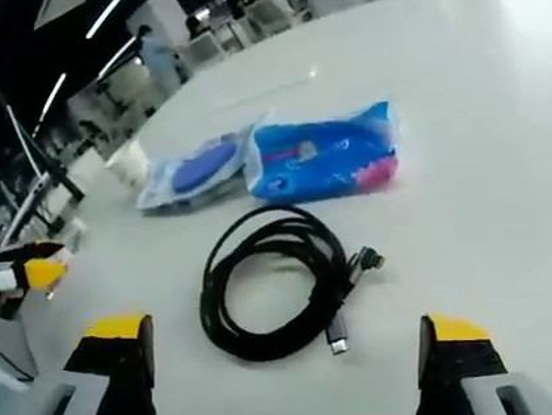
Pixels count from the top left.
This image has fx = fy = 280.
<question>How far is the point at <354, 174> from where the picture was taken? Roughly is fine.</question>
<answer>Roughly 21 cm</answer>
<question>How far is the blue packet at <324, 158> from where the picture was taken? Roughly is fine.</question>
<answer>Roughly 24 cm</answer>
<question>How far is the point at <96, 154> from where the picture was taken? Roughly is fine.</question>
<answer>Roughly 189 cm</answer>
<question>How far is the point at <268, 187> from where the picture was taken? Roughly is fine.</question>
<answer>Roughly 25 cm</answer>
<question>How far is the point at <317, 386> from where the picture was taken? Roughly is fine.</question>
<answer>Roughly 13 cm</answer>
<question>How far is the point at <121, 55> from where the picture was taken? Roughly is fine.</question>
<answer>Roughly 385 cm</answer>
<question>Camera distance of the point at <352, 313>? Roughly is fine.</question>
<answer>Roughly 15 cm</answer>
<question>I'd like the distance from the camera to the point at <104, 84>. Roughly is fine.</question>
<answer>Roughly 394 cm</answer>
